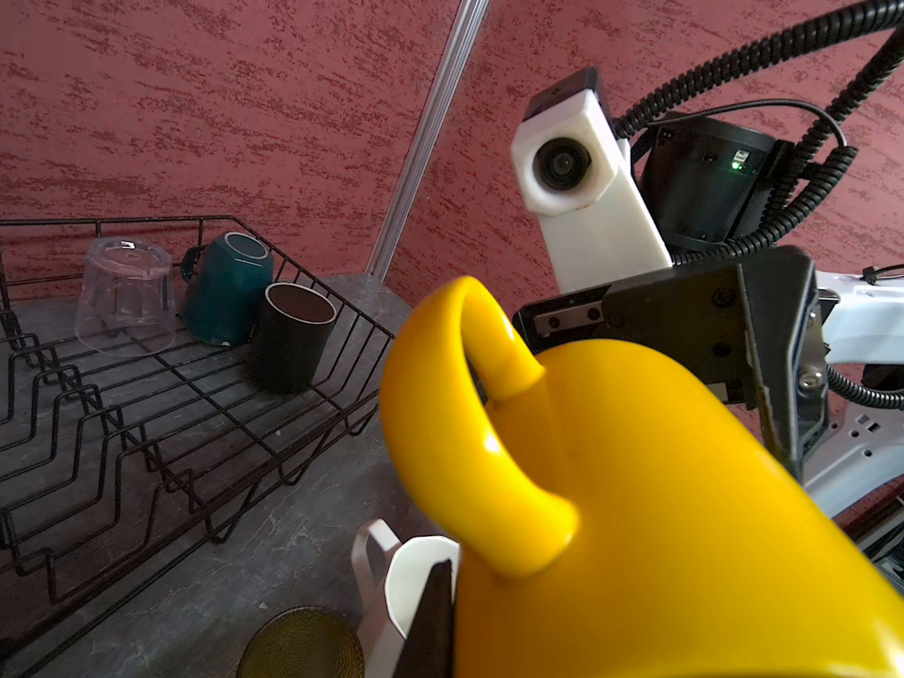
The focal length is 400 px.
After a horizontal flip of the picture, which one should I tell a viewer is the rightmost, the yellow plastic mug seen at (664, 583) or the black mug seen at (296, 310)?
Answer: the black mug
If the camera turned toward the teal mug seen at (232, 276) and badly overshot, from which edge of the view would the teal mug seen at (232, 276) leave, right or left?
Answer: right
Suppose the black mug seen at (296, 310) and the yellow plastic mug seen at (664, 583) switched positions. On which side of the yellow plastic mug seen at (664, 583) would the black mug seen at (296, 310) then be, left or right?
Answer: right
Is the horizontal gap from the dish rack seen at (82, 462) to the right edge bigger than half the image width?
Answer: yes
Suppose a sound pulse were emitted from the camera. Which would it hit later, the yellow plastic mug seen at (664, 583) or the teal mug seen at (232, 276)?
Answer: the teal mug
